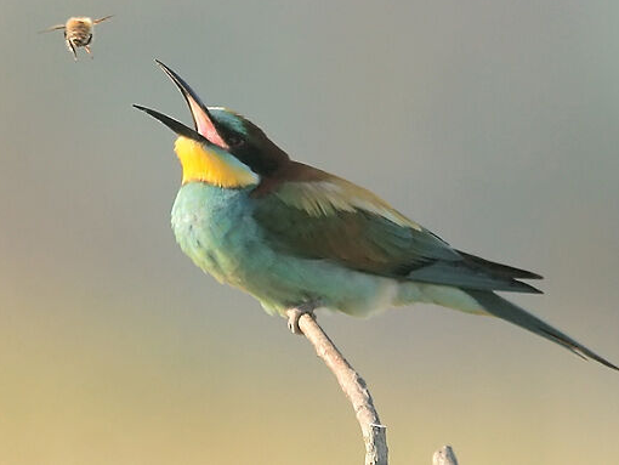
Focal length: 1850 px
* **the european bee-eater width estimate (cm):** 7.2
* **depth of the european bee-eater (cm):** 91.4
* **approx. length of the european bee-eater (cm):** 27.0
